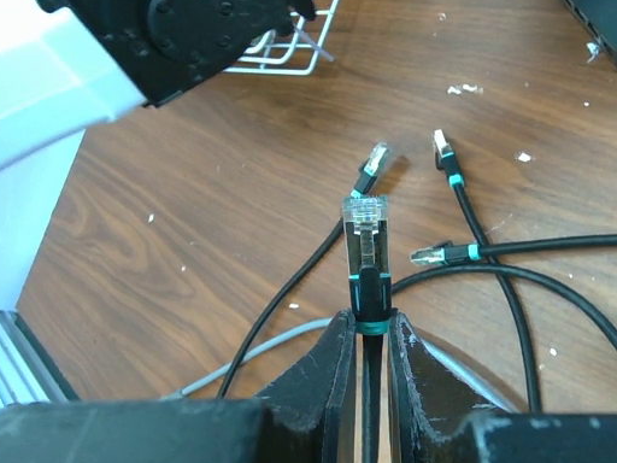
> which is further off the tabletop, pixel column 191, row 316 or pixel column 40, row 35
Pixel column 40, row 35.
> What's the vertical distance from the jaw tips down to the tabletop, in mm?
158 mm.
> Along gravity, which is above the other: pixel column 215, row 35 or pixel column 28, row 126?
Pixel column 28, row 126.
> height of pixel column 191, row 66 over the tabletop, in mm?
175 mm.
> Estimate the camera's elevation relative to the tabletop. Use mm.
285 mm.
